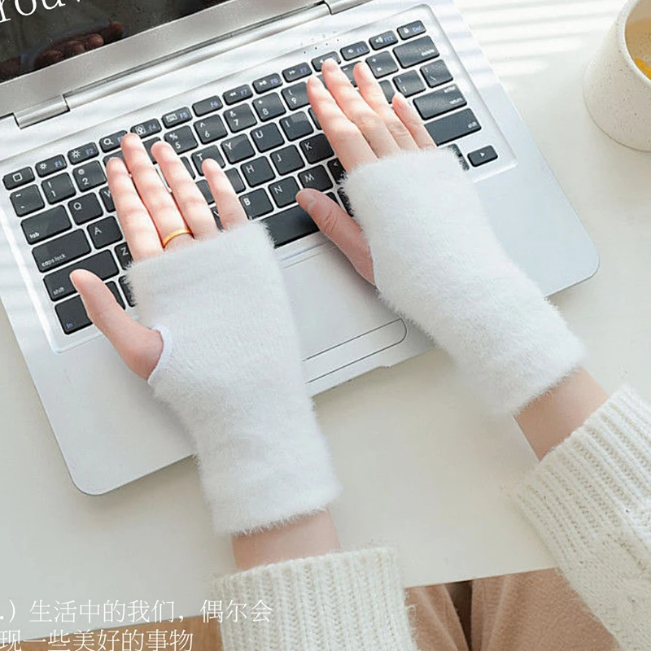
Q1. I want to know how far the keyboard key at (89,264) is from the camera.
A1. 26in, roughly.

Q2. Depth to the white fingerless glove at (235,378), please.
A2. About 25in.

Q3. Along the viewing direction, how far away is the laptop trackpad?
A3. The camera is 26in from the laptop trackpad.

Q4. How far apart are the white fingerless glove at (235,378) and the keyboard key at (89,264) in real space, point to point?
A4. It's about 4in.

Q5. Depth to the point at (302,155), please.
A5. Its depth is about 27in.

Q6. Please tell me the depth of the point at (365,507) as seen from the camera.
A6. Around 26in.

